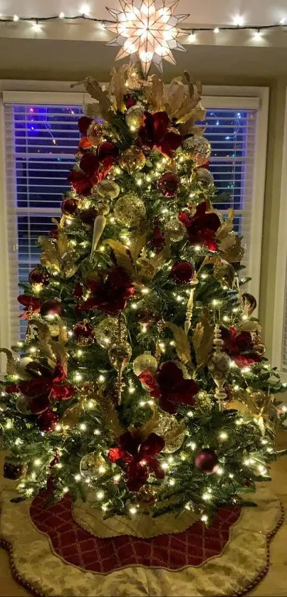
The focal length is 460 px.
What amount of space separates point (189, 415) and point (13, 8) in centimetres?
214

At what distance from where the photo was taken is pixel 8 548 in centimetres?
179

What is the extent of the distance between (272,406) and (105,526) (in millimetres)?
847

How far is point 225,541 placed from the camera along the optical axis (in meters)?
1.82

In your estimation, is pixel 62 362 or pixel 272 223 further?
pixel 272 223

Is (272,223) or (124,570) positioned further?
(272,223)

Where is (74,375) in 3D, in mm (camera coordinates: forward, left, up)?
(1785, 269, -300)

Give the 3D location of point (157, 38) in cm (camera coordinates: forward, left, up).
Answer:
(179, -5, 102)

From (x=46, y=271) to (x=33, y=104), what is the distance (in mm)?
1263

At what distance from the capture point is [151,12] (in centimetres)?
176

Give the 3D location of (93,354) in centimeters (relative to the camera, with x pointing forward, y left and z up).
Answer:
(180, 20, -22)

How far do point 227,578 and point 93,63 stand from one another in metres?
2.59

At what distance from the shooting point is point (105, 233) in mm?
1773

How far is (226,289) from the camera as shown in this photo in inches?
72.1

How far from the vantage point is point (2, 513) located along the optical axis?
6.45 ft

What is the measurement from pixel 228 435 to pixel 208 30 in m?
2.07

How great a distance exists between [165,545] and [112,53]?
95.9 inches

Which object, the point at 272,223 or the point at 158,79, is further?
the point at 272,223

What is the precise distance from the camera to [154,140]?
168 cm

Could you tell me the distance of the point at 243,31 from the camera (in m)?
2.44

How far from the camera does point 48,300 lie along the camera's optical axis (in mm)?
1843
